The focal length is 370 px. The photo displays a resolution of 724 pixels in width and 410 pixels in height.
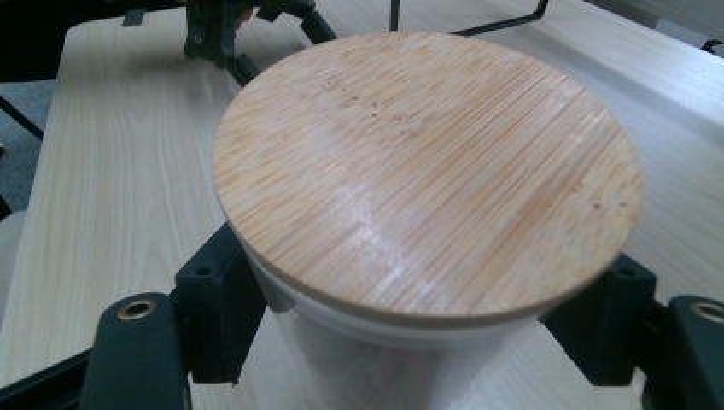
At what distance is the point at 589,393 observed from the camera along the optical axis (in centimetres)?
16.1

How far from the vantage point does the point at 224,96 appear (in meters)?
0.326

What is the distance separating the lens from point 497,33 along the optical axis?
41.8cm

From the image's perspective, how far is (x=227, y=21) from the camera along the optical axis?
304 millimetres
